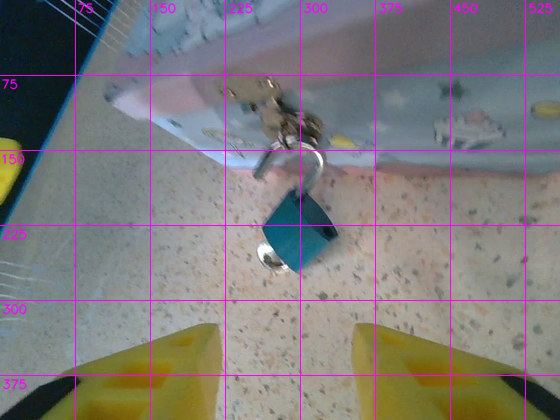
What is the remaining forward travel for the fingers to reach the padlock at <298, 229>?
0.042 m

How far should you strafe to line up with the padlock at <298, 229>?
0.005 m to the right

